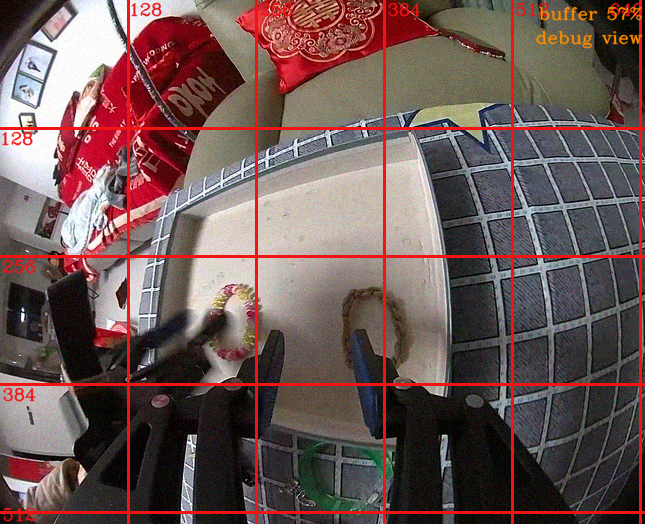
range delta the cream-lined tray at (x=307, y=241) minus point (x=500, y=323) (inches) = 3.2
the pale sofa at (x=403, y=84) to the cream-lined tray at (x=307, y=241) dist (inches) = 13.5
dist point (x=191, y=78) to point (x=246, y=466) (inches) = 43.6
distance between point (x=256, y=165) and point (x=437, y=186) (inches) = 8.1
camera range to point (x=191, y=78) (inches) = 24.7
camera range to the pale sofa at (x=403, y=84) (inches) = 12.0
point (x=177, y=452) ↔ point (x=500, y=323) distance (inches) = 7.1
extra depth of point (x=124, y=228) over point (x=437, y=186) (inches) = 34.2
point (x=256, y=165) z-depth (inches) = 10.7
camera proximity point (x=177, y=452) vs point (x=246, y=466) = point (x=177, y=452)
